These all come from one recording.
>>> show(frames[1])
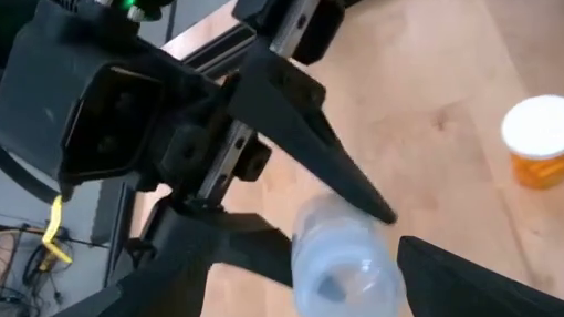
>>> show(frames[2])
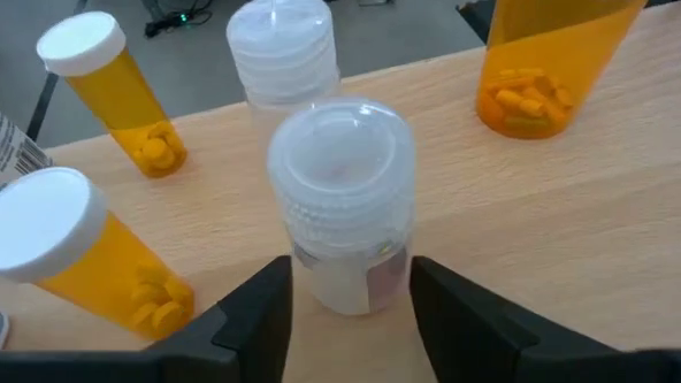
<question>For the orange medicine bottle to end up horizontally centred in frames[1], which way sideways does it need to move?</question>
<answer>left</answer>
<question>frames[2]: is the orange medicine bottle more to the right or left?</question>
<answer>left</answer>
